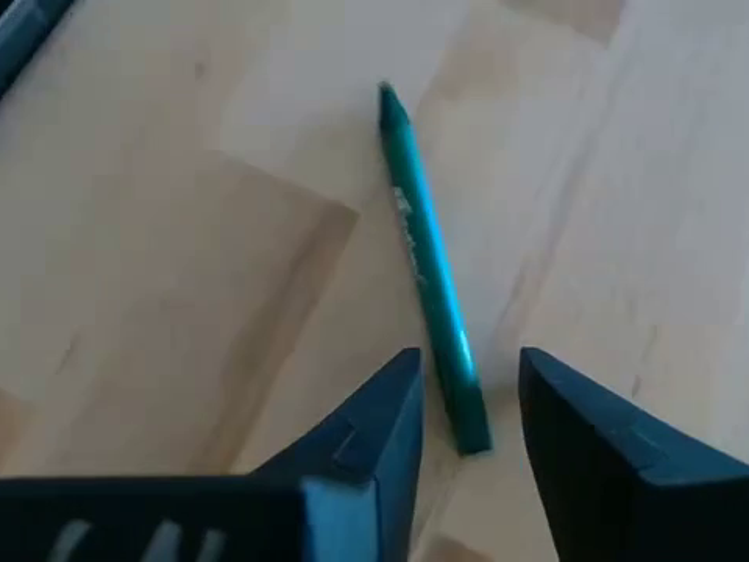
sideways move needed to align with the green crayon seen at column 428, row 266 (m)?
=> 0.011 m to the left.
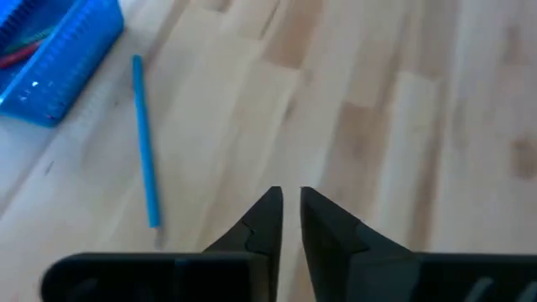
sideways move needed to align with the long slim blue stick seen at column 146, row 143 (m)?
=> 0.115 m to the left.
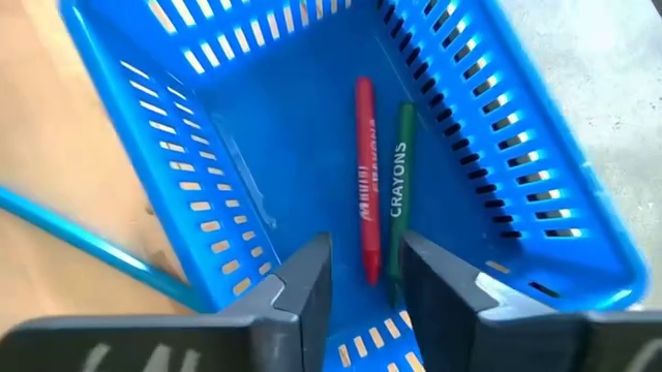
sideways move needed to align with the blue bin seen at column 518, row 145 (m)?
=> 0.049 m to the right.
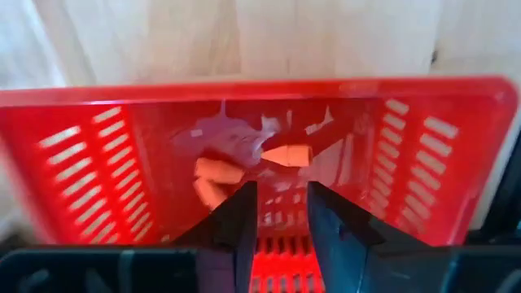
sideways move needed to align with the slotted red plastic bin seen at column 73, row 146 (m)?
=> 0.087 m to the left.
